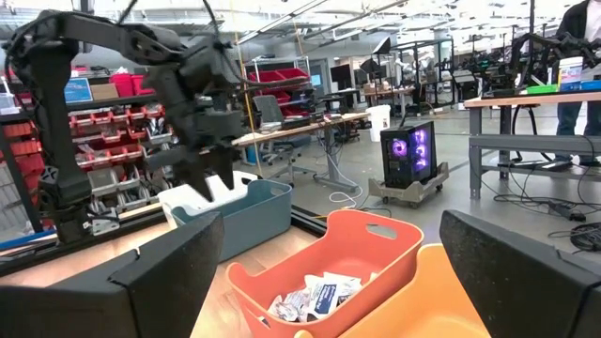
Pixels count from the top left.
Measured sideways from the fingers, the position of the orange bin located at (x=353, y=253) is 0.064 m to the right.
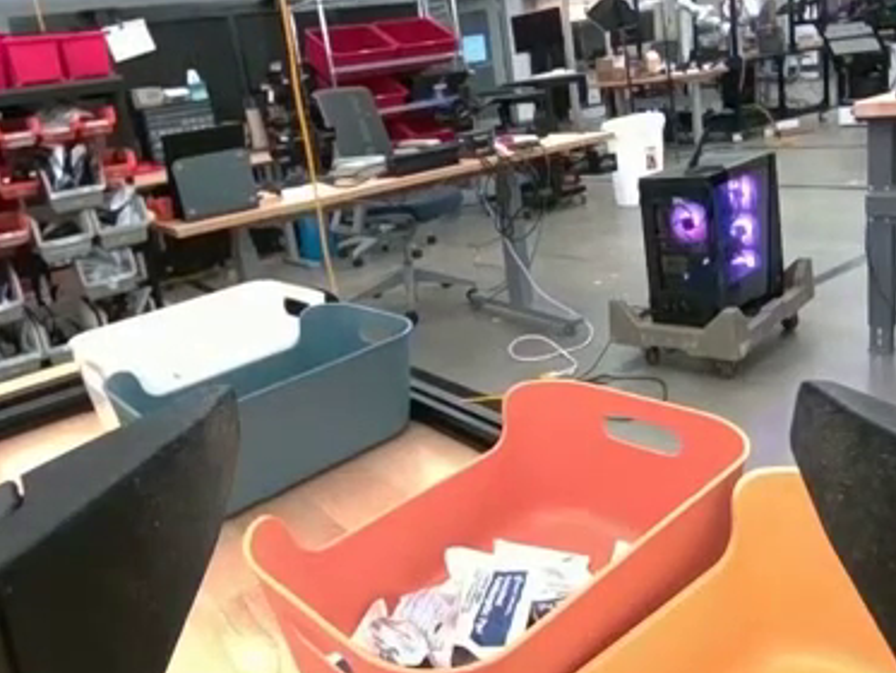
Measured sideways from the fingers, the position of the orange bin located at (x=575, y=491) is 0.067 m to the right.
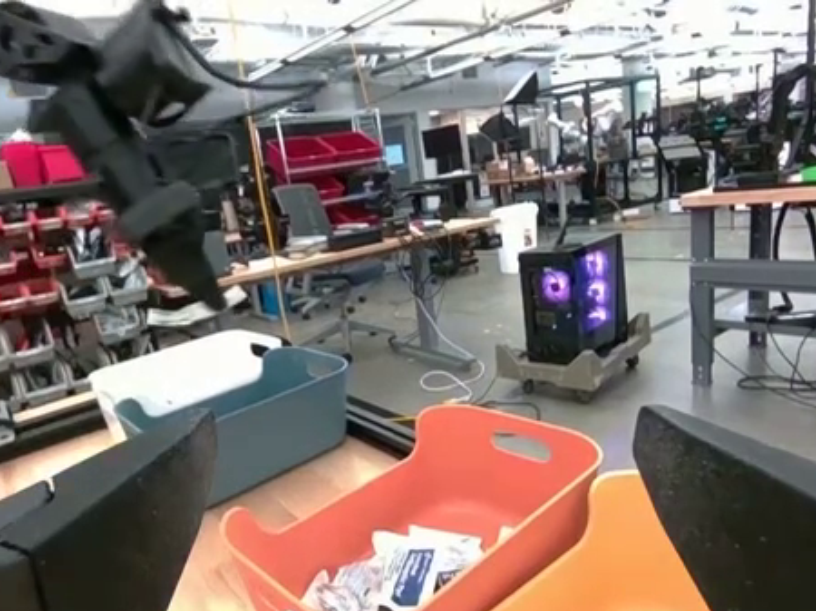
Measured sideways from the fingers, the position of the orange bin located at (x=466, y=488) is 0.064 m to the right.
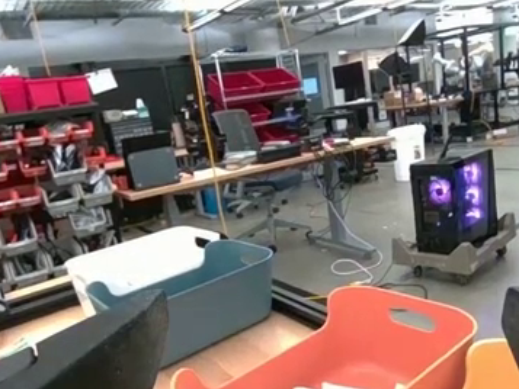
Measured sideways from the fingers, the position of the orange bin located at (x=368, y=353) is 0.064 m to the right.
